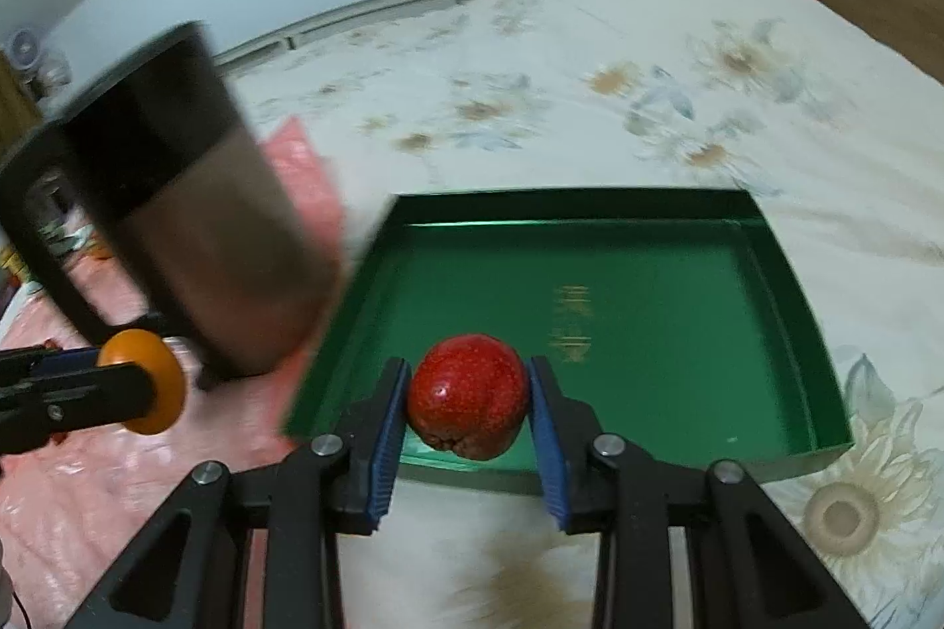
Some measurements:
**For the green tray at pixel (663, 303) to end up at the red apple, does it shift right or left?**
left

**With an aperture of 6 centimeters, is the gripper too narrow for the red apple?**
no

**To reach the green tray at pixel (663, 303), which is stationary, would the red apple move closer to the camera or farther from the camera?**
farther

